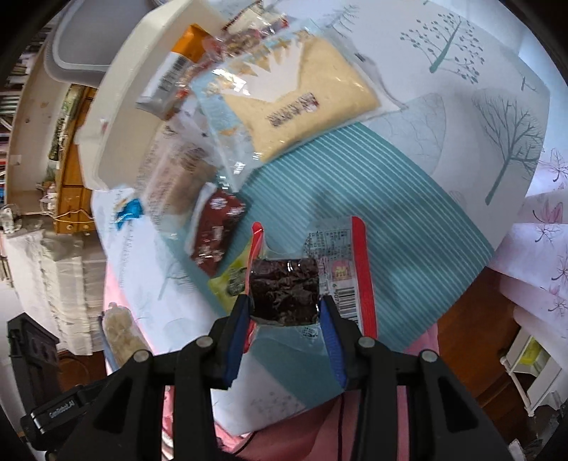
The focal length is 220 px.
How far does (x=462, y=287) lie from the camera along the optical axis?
0.126 metres

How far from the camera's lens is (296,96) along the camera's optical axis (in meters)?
0.137

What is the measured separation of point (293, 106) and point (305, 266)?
11.7 cm

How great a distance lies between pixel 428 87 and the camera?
117 mm

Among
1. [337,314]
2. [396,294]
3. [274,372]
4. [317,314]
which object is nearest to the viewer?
[337,314]

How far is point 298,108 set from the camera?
13.9 centimetres

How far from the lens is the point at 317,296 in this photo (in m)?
0.119

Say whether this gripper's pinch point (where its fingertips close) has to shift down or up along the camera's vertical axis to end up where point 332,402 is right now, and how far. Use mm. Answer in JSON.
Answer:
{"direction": "down", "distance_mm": 130}

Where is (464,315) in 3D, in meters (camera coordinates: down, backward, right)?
(0.251, -0.538, 0.630)

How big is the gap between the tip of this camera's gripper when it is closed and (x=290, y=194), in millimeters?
93

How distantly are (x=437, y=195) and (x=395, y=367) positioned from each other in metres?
0.130

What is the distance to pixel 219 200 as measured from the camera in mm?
197

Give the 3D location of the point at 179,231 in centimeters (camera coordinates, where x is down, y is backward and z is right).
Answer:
(-1.5, -24.5, -13.0)

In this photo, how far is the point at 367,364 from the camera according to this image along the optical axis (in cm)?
6.6

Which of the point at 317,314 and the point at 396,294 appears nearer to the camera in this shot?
the point at 317,314

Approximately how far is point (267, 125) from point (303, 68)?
5.7cm

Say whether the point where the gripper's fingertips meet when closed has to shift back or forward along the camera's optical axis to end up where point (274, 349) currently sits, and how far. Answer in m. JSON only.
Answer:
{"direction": "forward", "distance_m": 0.073}

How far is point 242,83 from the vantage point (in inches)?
5.62

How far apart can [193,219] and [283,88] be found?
0.152 metres

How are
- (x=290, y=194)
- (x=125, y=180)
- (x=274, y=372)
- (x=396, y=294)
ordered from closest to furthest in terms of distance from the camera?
(x=396, y=294) → (x=290, y=194) → (x=274, y=372) → (x=125, y=180)

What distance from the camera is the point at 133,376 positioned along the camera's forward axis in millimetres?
51

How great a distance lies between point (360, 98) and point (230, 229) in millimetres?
159

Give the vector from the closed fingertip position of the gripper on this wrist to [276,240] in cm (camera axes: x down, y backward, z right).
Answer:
(-3.9, -6.0, -0.8)

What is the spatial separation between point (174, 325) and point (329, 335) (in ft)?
0.883

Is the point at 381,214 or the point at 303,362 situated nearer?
the point at 381,214

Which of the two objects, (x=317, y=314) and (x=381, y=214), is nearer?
(x=317, y=314)

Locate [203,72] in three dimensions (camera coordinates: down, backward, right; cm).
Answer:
(-18.9, -17.2, -8.9)
